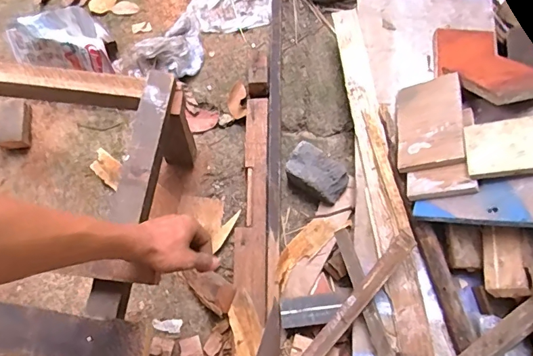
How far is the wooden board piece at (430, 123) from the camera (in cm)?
80.0
